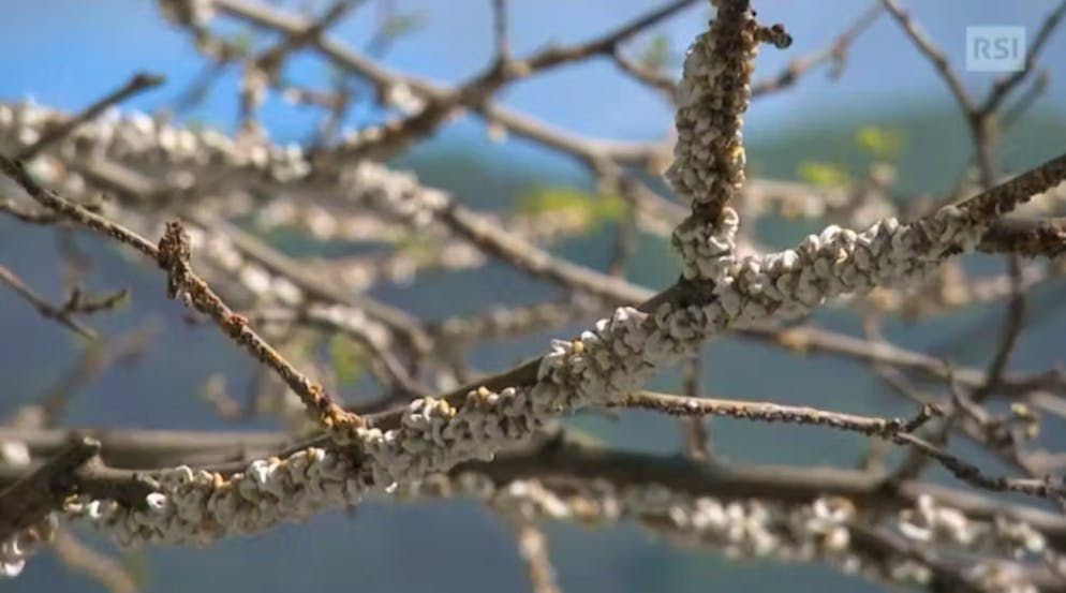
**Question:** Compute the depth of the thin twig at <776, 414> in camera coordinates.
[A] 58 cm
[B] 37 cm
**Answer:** [B] 37 cm

